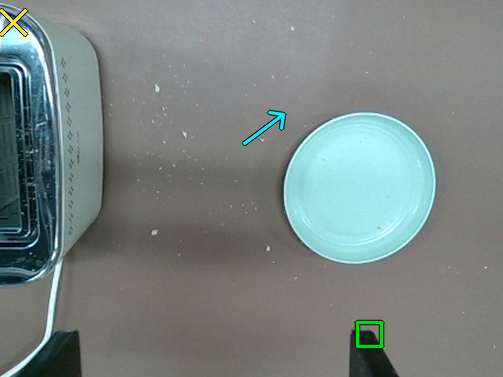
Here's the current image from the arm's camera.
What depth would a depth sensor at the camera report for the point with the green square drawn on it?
Looking through the camera, the point with the green square drawn on it is about 5.9 inches away.

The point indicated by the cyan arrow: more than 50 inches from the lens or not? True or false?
false

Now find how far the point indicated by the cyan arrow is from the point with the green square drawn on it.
A string stretched from the point with the green square drawn on it to the point indicated by the cyan arrow would measure 17.8 inches.

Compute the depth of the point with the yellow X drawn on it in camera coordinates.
The point with the yellow X drawn on it has a depth from the camera of 14.1 inches.

